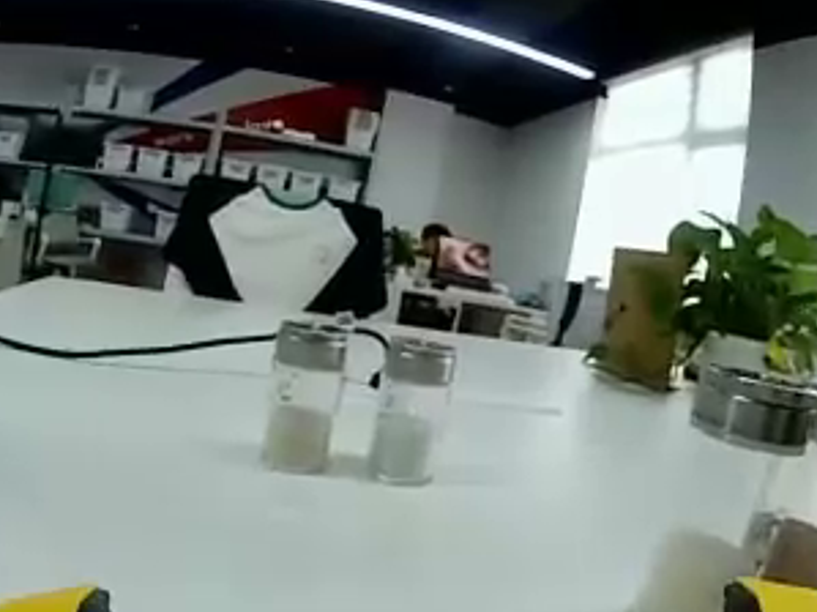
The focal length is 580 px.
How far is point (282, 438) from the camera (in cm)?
34.5
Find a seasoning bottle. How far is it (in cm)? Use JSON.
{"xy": [310, 353], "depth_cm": 33.7}
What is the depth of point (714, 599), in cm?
19.9
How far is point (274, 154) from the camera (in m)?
4.739
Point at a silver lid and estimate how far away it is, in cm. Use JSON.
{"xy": [413, 359], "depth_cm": 35.4}
